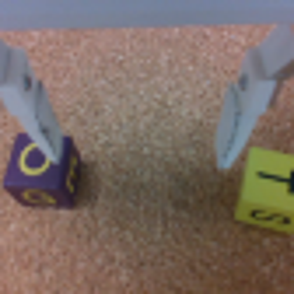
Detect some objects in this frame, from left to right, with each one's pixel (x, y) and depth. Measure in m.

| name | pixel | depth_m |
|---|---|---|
| purple letter cube | [33, 176] | 0.215 |
| yellow letter cube | [267, 190] | 0.202 |

